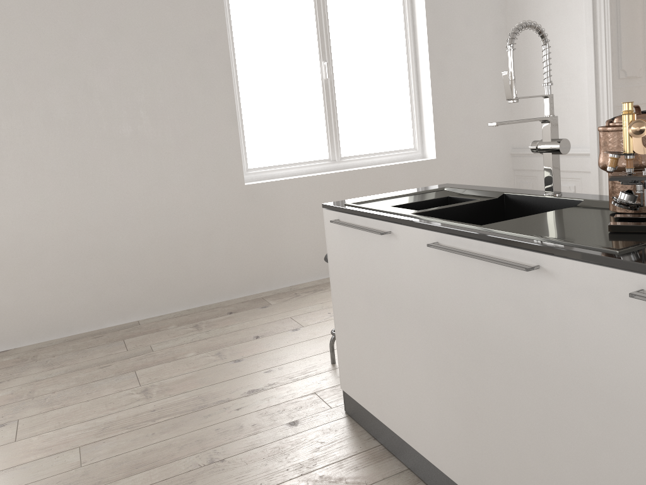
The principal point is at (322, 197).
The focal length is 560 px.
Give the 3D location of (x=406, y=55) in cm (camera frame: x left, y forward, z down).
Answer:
(-73, 487, -124)

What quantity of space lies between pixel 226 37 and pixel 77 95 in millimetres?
1090

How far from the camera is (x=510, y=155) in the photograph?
5228mm

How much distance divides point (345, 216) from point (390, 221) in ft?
1.03

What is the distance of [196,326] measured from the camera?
3604mm

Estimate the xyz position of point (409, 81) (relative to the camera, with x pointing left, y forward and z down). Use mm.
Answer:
(-757, 4900, -1019)

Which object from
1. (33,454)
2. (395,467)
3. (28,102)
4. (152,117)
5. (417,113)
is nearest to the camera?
(395,467)

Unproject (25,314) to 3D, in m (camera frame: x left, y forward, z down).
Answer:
(1.90, 3.56, 0.74)

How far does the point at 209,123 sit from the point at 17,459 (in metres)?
2.40

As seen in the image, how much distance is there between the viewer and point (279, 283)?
4308 millimetres

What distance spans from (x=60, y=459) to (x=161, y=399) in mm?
517

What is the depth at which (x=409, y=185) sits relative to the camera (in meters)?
4.76

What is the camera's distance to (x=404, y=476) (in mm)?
1882

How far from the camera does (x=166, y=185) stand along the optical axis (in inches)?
153

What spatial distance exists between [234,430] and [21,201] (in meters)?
2.17

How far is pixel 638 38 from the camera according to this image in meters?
4.37

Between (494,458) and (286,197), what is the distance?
2.97 metres

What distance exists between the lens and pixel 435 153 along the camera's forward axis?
4860 mm

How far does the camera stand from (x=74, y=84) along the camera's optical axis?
11.8 ft

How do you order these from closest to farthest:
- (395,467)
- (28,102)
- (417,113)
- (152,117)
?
1. (395,467)
2. (28,102)
3. (152,117)
4. (417,113)

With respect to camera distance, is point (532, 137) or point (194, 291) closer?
point (194, 291)

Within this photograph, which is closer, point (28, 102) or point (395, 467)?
point (395, 467)
